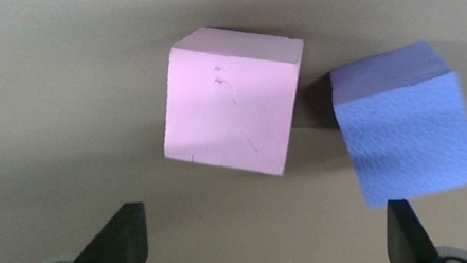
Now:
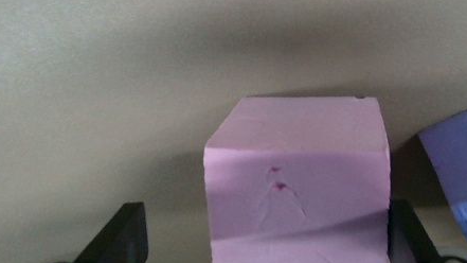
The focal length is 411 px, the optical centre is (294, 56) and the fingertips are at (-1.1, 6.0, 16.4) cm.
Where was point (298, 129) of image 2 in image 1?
[239, 48]
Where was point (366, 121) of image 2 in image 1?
[291, 49]
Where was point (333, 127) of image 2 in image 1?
[265, 50]
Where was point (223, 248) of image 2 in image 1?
[175, 121]
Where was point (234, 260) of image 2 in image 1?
[181, 131]
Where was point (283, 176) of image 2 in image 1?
[224, 74]
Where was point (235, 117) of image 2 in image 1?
[196, 35]
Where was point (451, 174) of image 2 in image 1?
[340, 91]
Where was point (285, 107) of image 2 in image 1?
[234, 36]
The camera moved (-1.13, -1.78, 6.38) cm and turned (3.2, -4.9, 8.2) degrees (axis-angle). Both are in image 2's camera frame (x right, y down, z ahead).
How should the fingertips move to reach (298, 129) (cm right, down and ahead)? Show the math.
In image 1: (239, 48)
Lens distortion: small
Without the rotation = (239, 48) rotated by (-3.2, 4.9, -8.2) degrees = (275, 76)
Parallax in y = 76 - 129 = -53 px
Pixels from centre = 76 - 56 = 20 px
Depth = (focal length * move down - pixels from centre * move ahead) / parallax = (411 * (-1.78) - 20 * 6.38) / (-53) = (-731.58 - 127.6) / (-53) = -859.18 / (-53) = 16.2 cm
Right of the camera = (x - centre x) * depth / focal length = (298 - 294) * 16.2 / 411 = 0.2 cm
Down from the camera = (y - centre y) * depth / focal length = (129 - 56) * 16.2 / 411 = 2.9 cm
From the fingertips = (right, down, depth) - fingertips = (0.2, 2.9, 16.2) - (-1.1, 6.0, 16.4) = (1.3, -3.1, -0.2) cm
Would closing now pinch that exact spot? no
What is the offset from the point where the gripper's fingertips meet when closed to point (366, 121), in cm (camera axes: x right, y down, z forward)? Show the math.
In image 1: (291, 49)
Lens distortion: small
Without the rotation = (291, 49) rotated by (-3.2, 4.9, -8.2) degrees = (327, 70)
Parallax in y = 70 - 121 = -51 px
Pixels from centre = 70 - 56 = 14 px
Depth = (focal length * move down - pixels from centre * move ahead) / parallax = (411 * (-1.78) - 14 * 6.38) / (-51) = (-731.58 - 89.32) / (-51) = -820.9 / (-51) = 16.1 cm
Right of the camera = (x - centre x) * depth / focal length = (366 - 294) * 16.1 / 411 = 2.8 cm
Down from the camera = (y - centre y) * depth / focal length = (121 - 56) * 16.1 / 411 = 2.5 cm
From the fingertips = (right, down, depth) - fingertips = (2.8, 2.5, 16.1) - (-1.1, 6.0, 16.4) = (3.9, -3.5, -0.3) cm
Would closing now pinch that exact spot? no
